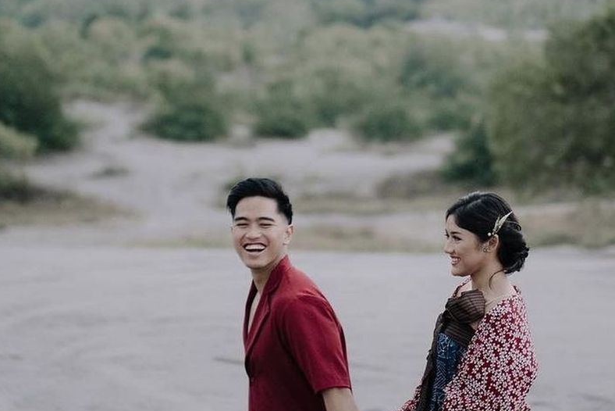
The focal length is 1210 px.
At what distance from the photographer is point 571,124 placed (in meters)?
18.6

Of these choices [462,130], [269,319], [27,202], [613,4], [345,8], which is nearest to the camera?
[269,319]

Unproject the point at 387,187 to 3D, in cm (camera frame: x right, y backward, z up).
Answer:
(189, -2841, 43)

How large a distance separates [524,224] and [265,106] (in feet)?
45.2

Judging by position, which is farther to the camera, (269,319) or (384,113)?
(384,113)

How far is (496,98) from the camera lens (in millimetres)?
22000

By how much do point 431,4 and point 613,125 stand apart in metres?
52.5

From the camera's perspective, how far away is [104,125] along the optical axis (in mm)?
32928

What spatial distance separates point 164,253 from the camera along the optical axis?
705 inches

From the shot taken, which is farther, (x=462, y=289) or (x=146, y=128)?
(x=146, y=128)

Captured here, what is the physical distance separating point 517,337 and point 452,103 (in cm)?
3585

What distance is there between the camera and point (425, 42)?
156 feet

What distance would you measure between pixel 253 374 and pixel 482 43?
4852 cm

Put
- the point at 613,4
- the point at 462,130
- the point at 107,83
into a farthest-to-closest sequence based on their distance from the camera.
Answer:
the point at 107,83 > the point at 462,130 > the point at 613,4

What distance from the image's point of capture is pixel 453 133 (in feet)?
114

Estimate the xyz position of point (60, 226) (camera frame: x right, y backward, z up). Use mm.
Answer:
(-4640, -22924, -393)

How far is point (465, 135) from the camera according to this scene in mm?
29735

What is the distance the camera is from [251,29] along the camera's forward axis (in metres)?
64.0

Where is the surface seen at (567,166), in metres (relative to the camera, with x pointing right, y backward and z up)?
(4.19, -19.29, 0.63)

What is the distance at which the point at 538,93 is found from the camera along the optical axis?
63.4 ft

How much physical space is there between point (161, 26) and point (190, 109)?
67.7ft

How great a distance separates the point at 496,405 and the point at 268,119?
1210 inches

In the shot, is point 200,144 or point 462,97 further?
point 462,97
